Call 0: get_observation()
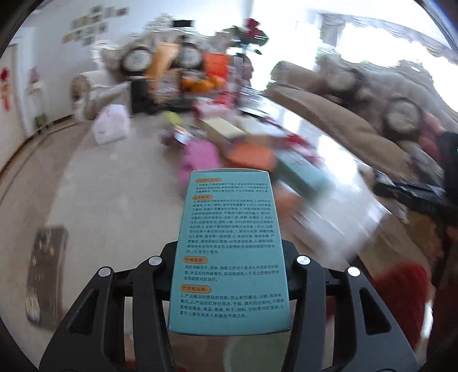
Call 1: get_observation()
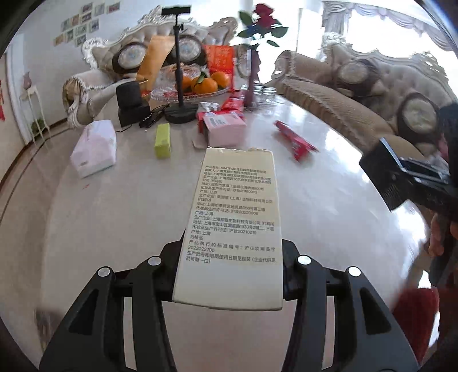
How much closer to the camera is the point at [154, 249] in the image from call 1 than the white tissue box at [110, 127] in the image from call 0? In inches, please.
6.3
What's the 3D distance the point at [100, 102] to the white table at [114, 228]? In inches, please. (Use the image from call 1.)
51.2
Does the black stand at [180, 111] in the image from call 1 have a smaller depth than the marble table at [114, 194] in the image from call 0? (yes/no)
No
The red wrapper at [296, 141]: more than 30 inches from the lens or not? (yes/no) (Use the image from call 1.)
No
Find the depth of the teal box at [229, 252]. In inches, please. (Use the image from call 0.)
2.6
